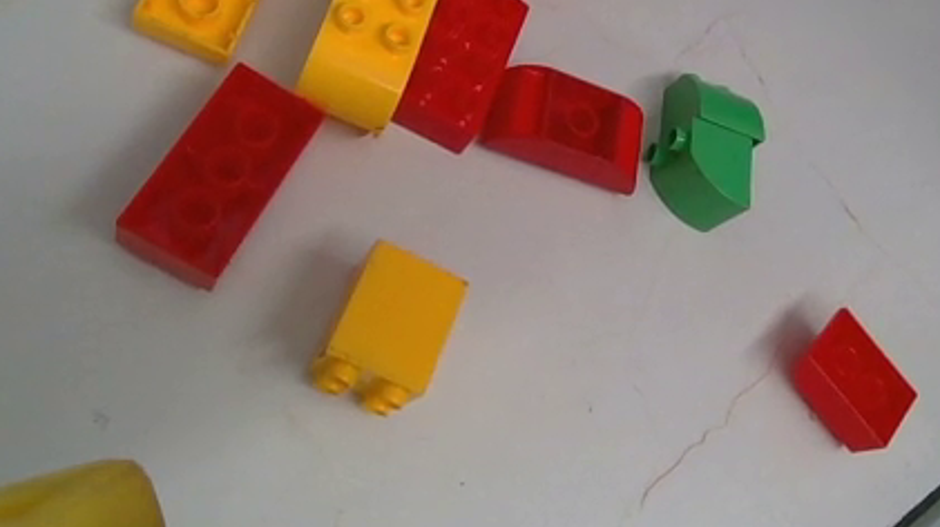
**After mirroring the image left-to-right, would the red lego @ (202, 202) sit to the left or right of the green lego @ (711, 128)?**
right

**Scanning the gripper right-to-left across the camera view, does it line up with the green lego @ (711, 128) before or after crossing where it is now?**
before

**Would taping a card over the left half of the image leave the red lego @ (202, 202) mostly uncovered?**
no

